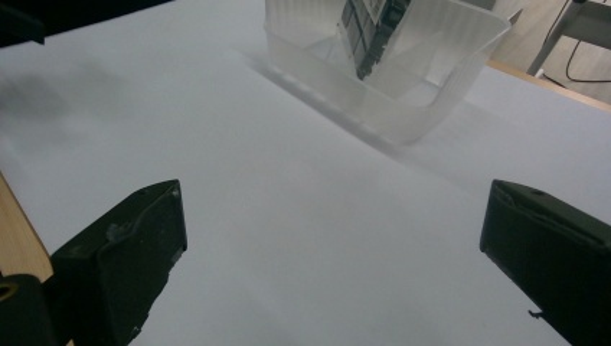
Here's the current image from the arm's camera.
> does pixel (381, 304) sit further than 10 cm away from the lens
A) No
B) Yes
B
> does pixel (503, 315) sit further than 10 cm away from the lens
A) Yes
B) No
A
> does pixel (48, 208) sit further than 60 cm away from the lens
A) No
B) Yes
A
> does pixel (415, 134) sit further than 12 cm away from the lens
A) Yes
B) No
A
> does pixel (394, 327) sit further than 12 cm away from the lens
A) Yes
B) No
A
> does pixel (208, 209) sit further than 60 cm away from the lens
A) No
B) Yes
A
